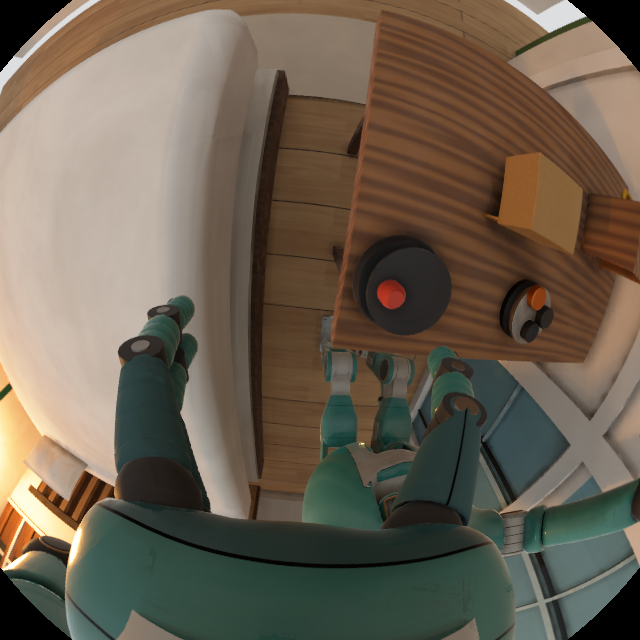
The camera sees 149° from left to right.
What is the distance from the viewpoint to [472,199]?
239 mm

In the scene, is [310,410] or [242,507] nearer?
[242,507]

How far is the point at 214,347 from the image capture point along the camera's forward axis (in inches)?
22.76

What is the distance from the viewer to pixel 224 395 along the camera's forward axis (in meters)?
0.69

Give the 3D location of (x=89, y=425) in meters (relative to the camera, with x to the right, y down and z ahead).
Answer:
(-0.991, 0.453, 0.640)

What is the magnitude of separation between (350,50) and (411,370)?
4.646 feet

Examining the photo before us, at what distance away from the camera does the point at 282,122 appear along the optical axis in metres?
0.75

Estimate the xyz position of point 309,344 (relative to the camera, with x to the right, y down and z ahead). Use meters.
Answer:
(-0.054, 0.125, 1.242)

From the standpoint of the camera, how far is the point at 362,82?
694 mm

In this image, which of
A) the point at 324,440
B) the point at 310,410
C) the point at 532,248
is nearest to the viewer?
the point at 532,248

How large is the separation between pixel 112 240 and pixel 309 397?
1265 mm

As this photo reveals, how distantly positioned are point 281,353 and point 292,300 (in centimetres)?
30.3

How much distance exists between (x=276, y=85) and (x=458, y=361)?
984 mm

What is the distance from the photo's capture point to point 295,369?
1.31 m

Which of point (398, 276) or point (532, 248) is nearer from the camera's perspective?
point (398, 276)

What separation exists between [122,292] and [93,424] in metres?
0.74

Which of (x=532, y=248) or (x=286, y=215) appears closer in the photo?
(x=532, y=248)

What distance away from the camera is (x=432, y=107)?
19.1cm

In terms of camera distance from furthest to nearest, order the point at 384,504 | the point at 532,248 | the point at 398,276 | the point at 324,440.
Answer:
the point at 324,440
the point at 384,504
the point at 532,248
the point at 398,276

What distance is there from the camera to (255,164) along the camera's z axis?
2.177ft

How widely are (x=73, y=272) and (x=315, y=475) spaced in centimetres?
79.8

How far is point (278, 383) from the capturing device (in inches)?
53.08

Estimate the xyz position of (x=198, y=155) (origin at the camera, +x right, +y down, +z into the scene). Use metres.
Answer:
(-0.226, -0.306, 0.341)
